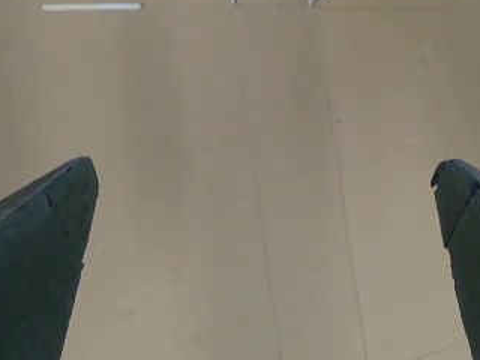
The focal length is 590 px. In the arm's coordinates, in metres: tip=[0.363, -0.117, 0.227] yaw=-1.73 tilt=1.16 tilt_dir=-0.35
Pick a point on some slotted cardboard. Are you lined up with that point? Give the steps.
Slotted cardboard: pixel (266, 135)
Spot straight below the gripper: (131, 216)
Error right in the image ≈ 0.084 m
Error up in the image ≈ 0.054 m
Image right, in the arm's axes = (cos(yaw), sin(yaw)) = (cos(-1.73), sin(-1.73)) = (-0.159, -0.987)
Image up, in the arm's axes = (-sin(yaw), cos(yaw)) = (0.987, -0.159)
Move = error right · image right + error up · image up = 0.084 · (-0.159, -0.987) + 0.054 · (0.987, -0.159) = (0.040, -0.091) m
New position = tip + move = (0.363, -0.117) + (0.040, -0.091) = (0.403, -0.208) m
Distance to move = √(0.040² + (-0.091)²) = 0.099 m
Lined up (within 0.02 m)? 0.099 ≥ 0.02, so no
